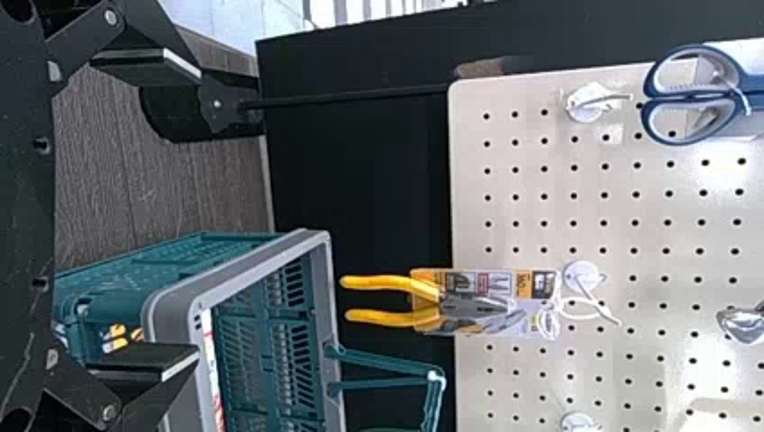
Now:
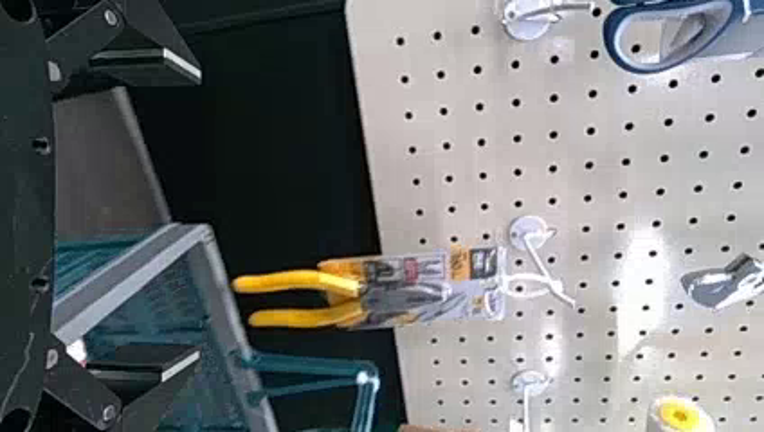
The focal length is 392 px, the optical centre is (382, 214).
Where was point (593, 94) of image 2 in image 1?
[638, 166]
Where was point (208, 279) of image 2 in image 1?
[321, 276]
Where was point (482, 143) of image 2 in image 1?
[544, 197]
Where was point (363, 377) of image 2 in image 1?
[432, 375]
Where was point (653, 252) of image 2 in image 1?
[696, 306]
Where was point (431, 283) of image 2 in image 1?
[499, 297]
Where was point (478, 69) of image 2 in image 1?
[545, 140]
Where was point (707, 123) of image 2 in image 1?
[737, 196]
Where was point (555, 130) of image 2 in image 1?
[606, 191]
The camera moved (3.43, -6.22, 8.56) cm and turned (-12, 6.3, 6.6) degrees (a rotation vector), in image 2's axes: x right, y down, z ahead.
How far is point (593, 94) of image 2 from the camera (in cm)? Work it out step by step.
Same point in image 1: (638, 166)
Lens distortion: small
Corrected for the turn = (638, 166) rotated by (12, -6.3, -6.6) degrees = (581, 58)
Disparity in y = 58 - 94 = -36 px
Pixels from centre = 58 - 214 = -156 px
Depth = (focal length * move down - pixels from centre * move ahead) / disparity = (392 * (-6.22) - (-156) * 8.56) / (-36) = (-2438.24 - (-1335.36)) / (-36) = -1102.88 / (-36) = 30.6 cm
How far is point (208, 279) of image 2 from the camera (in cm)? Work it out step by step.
Same point in image 1: (321, 276)
Lens distortion: small
Corrected for the turn = (321, 276) rotated by (12, -6.3, -6.6) degrees = (280, 203)
Disparity in y = 203 - 279 = -76 px
Pixels from centre = 203 - 214 = -11 px
Depth = (focal length * move down - pixels from centre * move ahead) / disparity = (392 * (-6.22) - (-11) * 8.56) / (-76) = (-2438.24 - (-94.16)) / (-76) = -2344.08 / (-76) = 30.8 cm
